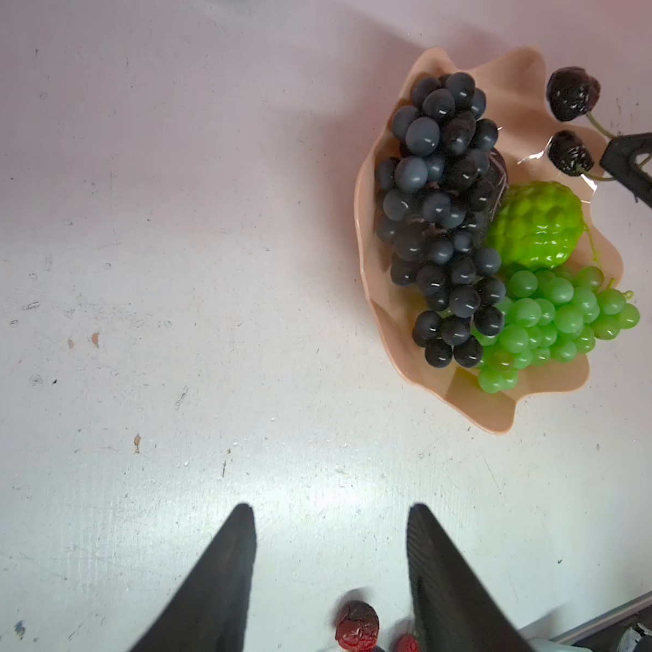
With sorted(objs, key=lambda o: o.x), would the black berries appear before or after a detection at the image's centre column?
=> After.
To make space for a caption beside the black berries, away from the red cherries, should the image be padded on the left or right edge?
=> Right.
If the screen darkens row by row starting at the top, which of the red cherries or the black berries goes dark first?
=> The black berries.
